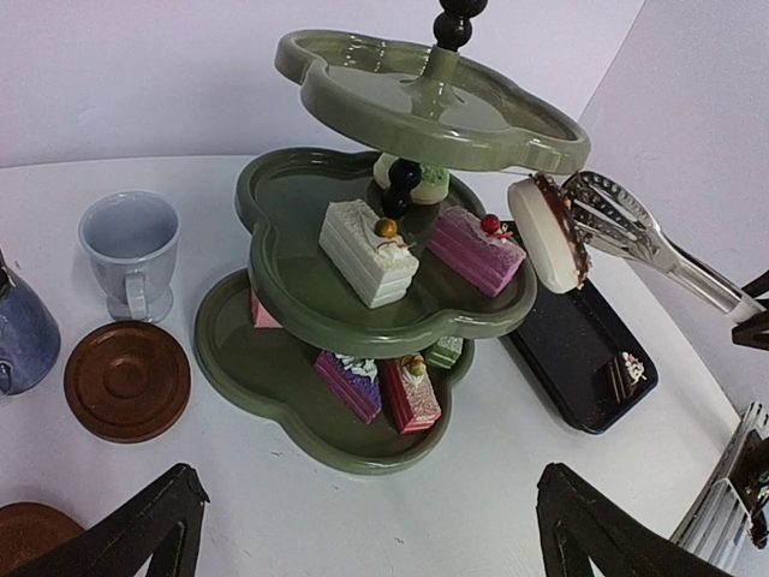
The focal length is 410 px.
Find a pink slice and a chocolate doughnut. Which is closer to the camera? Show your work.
Pink slice: pixel (475, 250), depth ≈ 28.8 cm
Chocolate doughnut: pixel (543, 235), depth ≈ 19.7 cm
Depths: 19.7 < 28.8
Answer: chocolate doughnut
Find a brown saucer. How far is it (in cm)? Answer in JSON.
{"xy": [126, 379], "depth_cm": 28.3}
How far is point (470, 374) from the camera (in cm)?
41.6
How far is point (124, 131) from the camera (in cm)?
46.9
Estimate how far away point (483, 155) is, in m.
0.161
